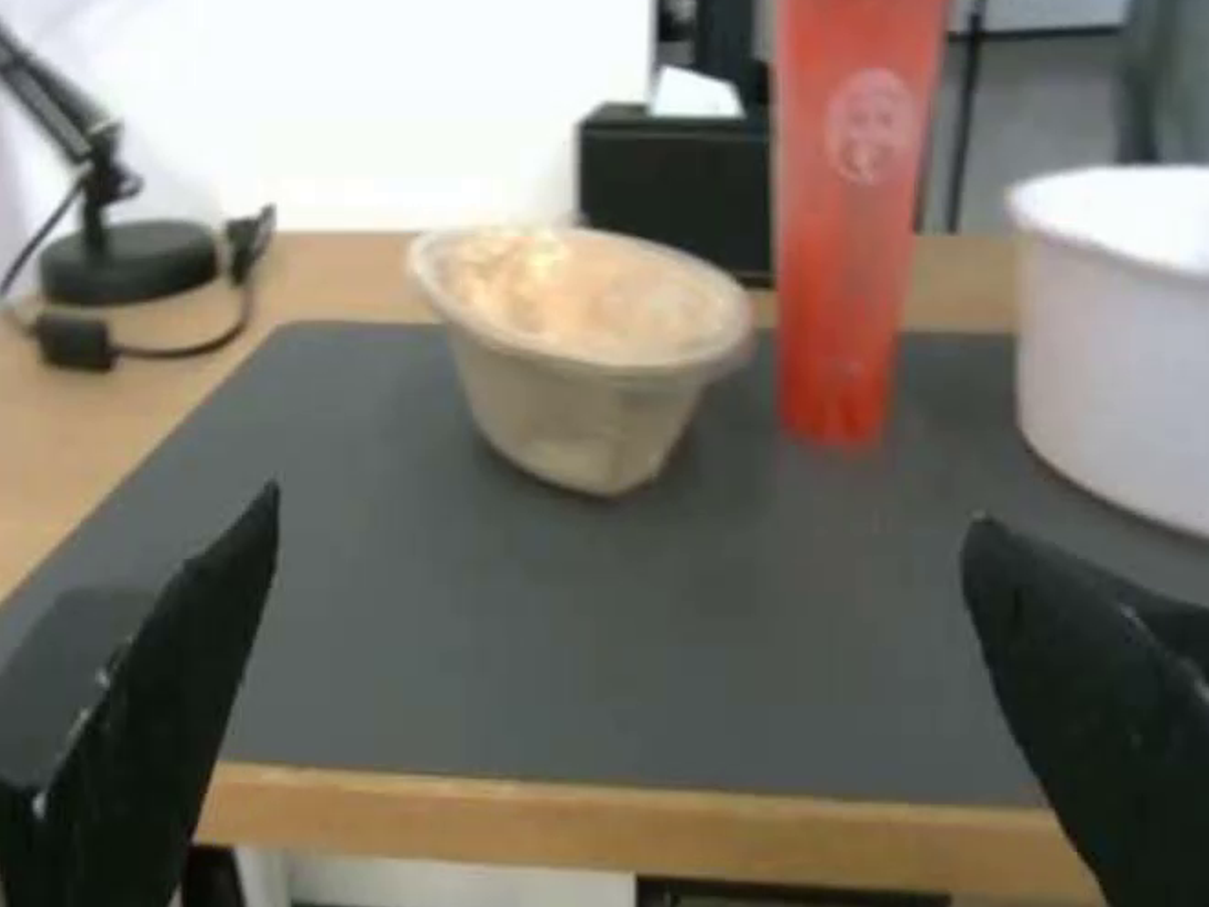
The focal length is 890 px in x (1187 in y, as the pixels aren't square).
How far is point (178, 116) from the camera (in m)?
0.907
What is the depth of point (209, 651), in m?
0.108
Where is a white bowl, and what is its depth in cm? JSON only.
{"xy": [588, 409], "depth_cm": 38.7}
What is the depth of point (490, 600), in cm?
36.5
